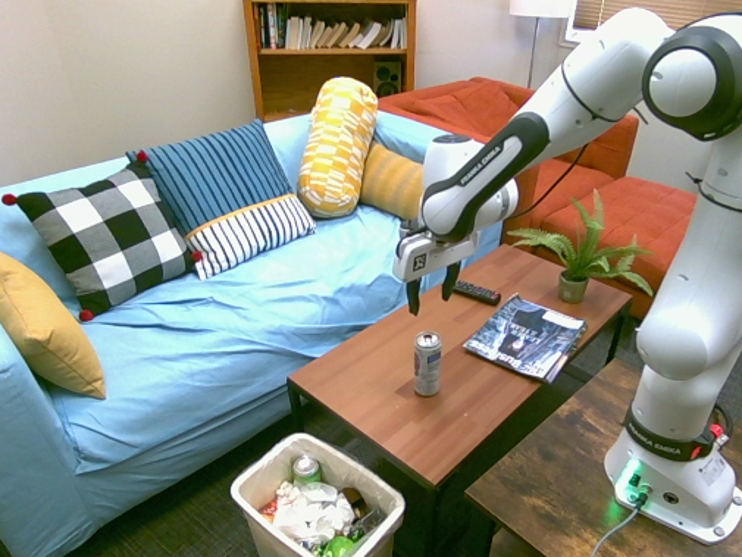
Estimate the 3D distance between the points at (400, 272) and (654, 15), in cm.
55.3
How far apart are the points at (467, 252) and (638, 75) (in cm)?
50.3
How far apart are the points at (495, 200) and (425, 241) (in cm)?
17.0
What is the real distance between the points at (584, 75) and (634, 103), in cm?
7.6
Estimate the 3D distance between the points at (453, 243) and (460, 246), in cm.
20.4
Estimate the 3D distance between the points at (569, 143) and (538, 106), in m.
0.065
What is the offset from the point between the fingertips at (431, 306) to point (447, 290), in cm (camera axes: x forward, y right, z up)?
0.6, 3.3, 3.3
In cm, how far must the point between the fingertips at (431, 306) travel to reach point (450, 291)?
4.9
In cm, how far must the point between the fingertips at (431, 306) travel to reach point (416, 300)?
6.9
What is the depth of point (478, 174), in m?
0.843
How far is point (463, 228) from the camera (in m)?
0.896
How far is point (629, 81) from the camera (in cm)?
71.2
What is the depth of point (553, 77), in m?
0.778
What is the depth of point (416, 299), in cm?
112.8
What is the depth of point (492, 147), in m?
0.817
